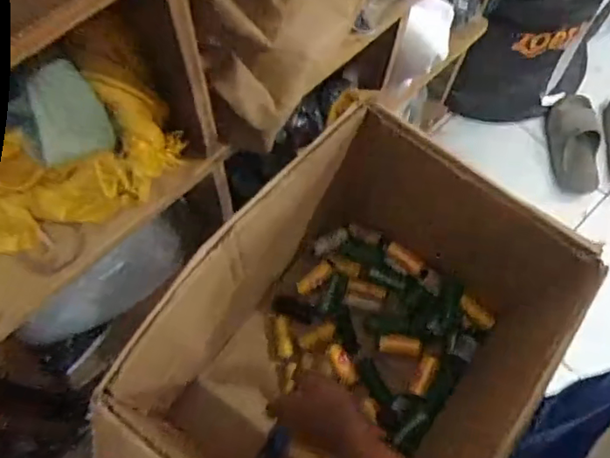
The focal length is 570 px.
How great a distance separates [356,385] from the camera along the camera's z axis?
2.327ft

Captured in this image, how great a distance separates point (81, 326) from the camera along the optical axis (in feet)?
2.678

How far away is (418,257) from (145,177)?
1.206 feet

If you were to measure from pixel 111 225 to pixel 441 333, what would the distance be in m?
0.423

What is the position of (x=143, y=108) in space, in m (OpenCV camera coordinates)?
(-0.156, -0.116, 0.552)

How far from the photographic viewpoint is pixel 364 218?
0.763m

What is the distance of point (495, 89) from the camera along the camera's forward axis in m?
1.440

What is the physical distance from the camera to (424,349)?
72.5 cm

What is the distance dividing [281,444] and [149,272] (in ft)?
1.059

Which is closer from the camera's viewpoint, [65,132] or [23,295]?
[65,132]

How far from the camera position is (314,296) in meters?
0.745

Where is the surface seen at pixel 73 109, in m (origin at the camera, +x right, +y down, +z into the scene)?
(-0.201, -0.104, 0.498)

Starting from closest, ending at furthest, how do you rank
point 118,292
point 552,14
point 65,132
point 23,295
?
point 65,132 < point 23,295 < point 118,292 < point 552,14

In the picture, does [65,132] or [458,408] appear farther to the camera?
[458,408]

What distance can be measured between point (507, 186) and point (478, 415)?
0.851 m

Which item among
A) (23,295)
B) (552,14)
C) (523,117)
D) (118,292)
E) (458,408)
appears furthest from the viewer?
(523,117)

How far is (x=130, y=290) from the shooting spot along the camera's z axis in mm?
830

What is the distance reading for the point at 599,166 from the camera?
139.7 centimetres

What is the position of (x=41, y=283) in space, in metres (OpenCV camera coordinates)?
(-0.276, 0.057, 0.598)

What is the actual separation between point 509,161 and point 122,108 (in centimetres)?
111.6

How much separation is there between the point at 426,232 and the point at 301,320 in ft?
0.665

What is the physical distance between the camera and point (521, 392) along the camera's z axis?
2.289 feet
